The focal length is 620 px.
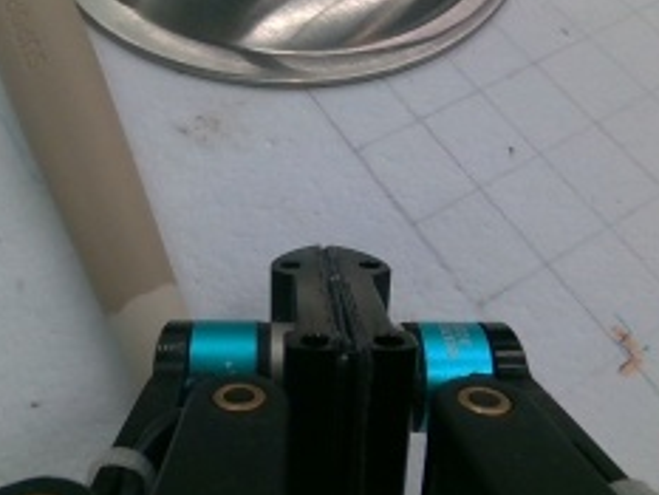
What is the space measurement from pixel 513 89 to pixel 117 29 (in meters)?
0.106

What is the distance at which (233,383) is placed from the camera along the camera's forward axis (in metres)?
0.071

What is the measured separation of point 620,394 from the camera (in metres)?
0.130

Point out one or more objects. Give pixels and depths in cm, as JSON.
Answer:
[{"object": "stand", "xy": [289, 4], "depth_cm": 16.7}, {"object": "spatula", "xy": [69, 156], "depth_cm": 12.9}]

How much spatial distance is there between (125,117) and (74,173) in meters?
0.029

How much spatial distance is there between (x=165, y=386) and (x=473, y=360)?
4.0cm

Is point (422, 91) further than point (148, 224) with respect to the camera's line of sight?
Yes

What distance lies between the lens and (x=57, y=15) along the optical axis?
142mm

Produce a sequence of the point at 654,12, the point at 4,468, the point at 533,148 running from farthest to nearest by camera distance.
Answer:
the point at 654,12 > the point at 533,148 > the point at 4,468

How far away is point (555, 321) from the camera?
0.449ft

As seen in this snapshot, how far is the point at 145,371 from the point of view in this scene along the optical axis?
0.114 meters

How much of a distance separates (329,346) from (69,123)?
89mm

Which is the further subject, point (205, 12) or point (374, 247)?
point (205, 12)

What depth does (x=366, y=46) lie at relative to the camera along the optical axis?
0.543 feet

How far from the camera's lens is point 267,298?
0.131 metres

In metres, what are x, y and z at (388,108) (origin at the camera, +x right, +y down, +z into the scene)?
(0.015, -0.035, 0.161)

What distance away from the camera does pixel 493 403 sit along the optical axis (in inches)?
2.84

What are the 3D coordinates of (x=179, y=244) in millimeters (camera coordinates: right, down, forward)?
(-34, -1, 135)
